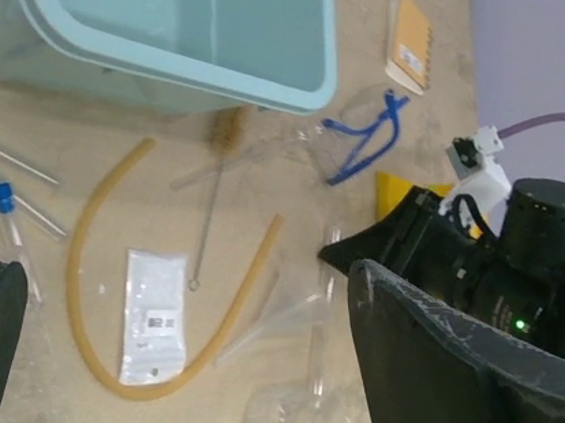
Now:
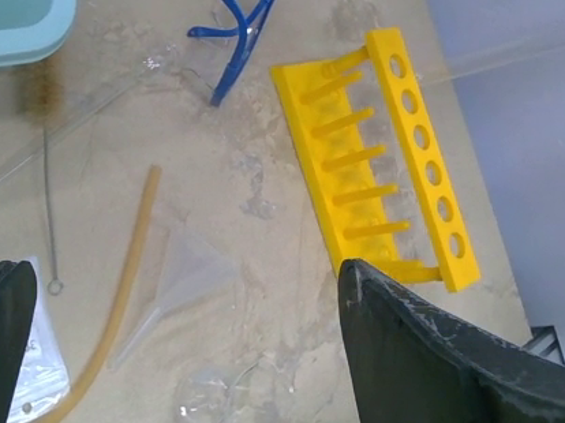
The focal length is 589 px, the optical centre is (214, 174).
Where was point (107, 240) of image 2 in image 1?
[234, 261]
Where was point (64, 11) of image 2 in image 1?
[329, 90]
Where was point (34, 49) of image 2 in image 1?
[302, 107]
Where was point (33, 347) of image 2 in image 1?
[171, 325]
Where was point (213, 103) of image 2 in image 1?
[330, 182]
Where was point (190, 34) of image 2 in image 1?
[324, 123]
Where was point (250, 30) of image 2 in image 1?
[363, 135]
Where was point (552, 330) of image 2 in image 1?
out of view
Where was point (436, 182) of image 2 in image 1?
hidden
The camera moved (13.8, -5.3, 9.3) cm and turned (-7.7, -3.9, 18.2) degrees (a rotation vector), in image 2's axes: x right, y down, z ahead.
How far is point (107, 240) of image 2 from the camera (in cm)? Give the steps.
In image 1: (234, 261)
Lens distortion: small
Corrected for the turn = (234, 261) rotated by (7.7, 3.9, -18.2) degrees = (287, 166)
Disparity in x = 287 − 107 = 180 px
Pixels from centre = 287 − 214 = 73 px
Depth = (focal length × move right − pixels from centre × move ahead) / disparity = (589 × 13.8 − 73 × 9.3) / 180 = (8128.2 − 678.9) / 180 = 7449.3 / 180 = 41.4 cm
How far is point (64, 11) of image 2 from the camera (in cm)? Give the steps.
In image 1: (329, 90)
Lens distortion: small
Corrected for the turn = (329, 90) rotated by (7.7, 3.9, -18.2) degrees = (329, -34)
Disparity in x = 329 − 64 = 265 px
Pixels from centre = 329 − 214 = 115 px
Depth = (focal length × move right − pixels from centre × move ahead) / disparity = (589 × 13.8 − 115 × 9.3) / 265 = (8128.2 − 1069.5) / 265 = 7058.7 / 265 = 26.6 cm
